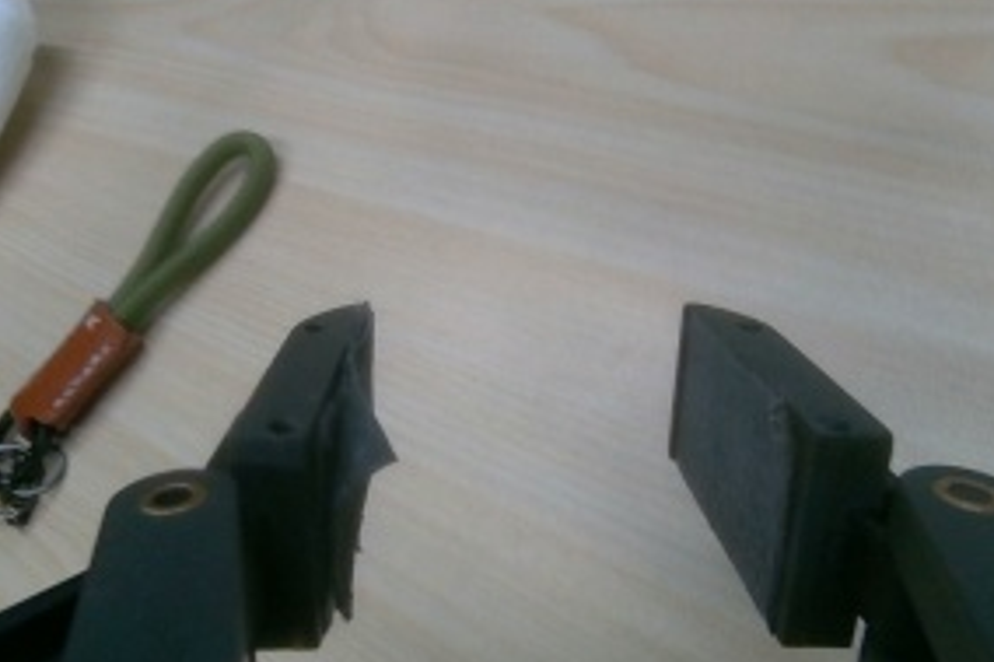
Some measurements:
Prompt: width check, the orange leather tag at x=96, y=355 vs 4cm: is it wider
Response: No

